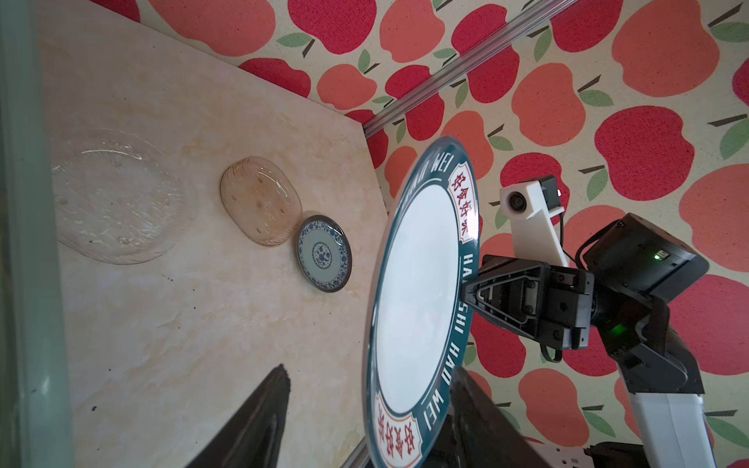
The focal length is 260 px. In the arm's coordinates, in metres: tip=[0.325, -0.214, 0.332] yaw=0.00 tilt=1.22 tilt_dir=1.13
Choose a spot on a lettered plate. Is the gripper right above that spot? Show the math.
Lettered plate: at (419, 317)
Spot straight below the gripper: (125, 396)
Offset right in the picture ≈ 0.086 m
Offset up in the picture ≈ 0.041 m
Picture right, in the arm's axes = (cos(yaw), sin(yaw)) = (cos(0.00), sin(0.00)) = (1.000, 0.000)
Picture up, in the arm's axes = (-sin(yaw), cos(yaw)) = (0.000, 1.000)
Move = offset right × picture right + offset up × picture up = 0.086 × (1.000, 0.000) + 0.041 × (0.000, 1.000) = (0.086, 0.041) m
Goal = tip + move = (0.325, -0.214) + (0.086, 0.041) = (0.411, -0.173) m
Length of the move = √(0.086² + 0.041²) = 0.095 m
Lined up (within 0.02 m)? 0.095 ≥ 0.02, so no
